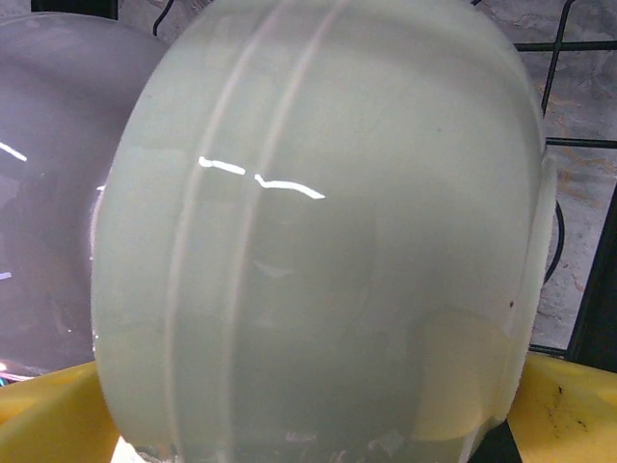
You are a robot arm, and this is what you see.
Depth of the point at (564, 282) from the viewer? It's roughly 17.9 cm from the lens.
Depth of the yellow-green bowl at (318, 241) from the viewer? It's roughly 6.0 cm from the lens.
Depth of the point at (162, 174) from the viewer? It's roughly 6.3 cm from the lens.
